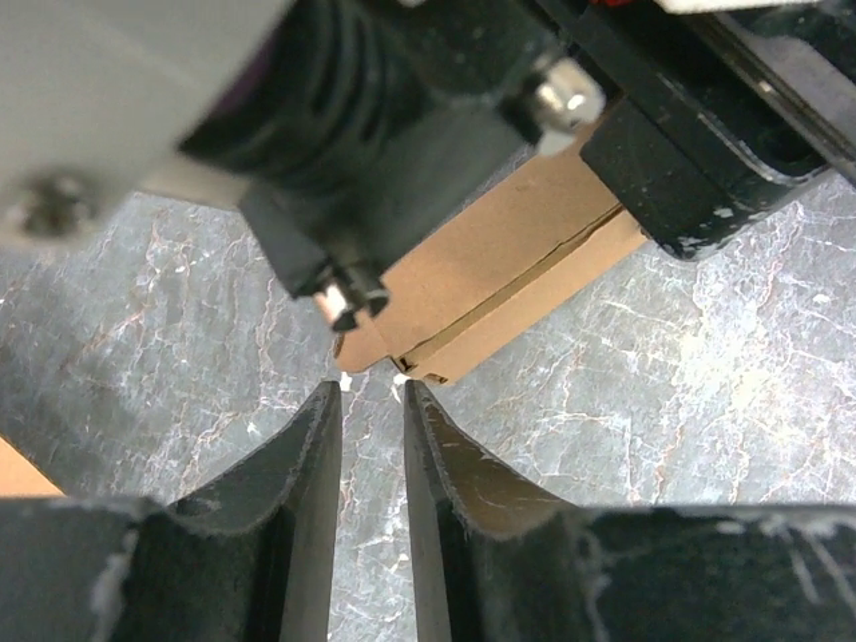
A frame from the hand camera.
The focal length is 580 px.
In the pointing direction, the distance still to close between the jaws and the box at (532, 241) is 0.025 m.
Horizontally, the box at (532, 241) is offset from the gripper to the right.
